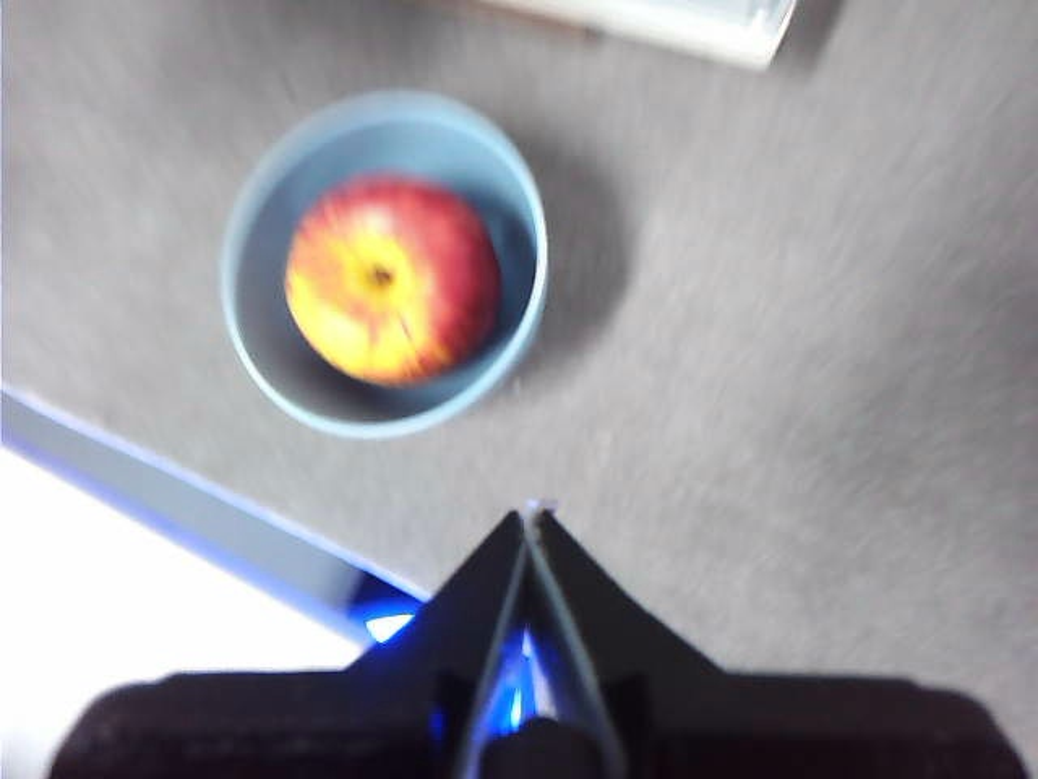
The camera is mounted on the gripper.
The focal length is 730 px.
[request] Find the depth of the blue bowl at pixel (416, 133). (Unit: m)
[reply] Around 0.276 m
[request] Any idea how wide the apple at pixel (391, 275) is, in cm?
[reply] Around 7.5 cm
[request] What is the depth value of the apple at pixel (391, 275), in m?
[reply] Around 0.257 m
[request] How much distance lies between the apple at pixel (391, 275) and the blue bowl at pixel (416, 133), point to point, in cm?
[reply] Around 6.0 cm
